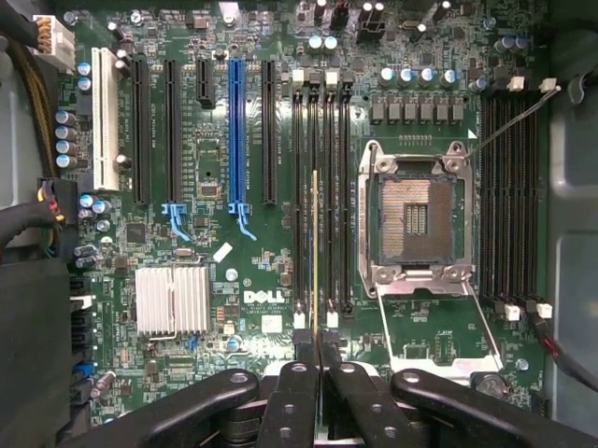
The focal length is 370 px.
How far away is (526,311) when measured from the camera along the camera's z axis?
229 millimetres

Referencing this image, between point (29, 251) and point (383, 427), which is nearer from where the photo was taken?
point (383, 427)

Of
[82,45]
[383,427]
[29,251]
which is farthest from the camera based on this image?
[82,45]

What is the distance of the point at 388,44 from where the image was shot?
23.9cm

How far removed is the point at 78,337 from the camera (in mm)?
232

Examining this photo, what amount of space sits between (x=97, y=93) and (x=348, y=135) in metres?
0.16

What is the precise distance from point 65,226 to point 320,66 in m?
0.19

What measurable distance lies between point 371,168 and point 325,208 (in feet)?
0.13

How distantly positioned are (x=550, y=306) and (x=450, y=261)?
76mm

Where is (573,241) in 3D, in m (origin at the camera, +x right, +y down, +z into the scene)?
(0.173, 0.008, 0.228)

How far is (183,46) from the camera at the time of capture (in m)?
0.23

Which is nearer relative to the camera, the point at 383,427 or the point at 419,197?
the point at 383,427

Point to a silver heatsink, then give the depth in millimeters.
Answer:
(171, 301), 233 millimeters

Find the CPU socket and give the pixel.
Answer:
[417,218]

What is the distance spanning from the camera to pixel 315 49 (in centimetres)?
23.1

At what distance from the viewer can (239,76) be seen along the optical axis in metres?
0.23

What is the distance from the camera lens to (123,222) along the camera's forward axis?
238 millimetres

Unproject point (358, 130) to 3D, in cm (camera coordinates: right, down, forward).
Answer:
(3.9, -6.4, 24.0)

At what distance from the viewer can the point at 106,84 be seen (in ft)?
0.72

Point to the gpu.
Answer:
(315, 242)
